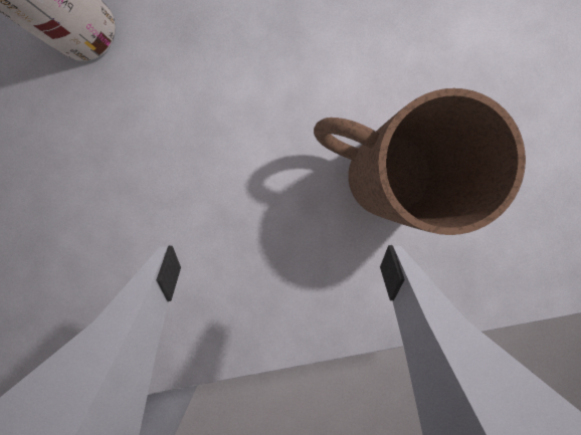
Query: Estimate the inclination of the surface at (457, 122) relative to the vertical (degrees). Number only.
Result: 2
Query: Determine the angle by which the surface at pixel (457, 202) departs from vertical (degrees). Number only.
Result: 2
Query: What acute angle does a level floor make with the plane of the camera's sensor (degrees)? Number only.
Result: 4
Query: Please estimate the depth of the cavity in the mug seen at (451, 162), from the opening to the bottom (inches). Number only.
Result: 3.4
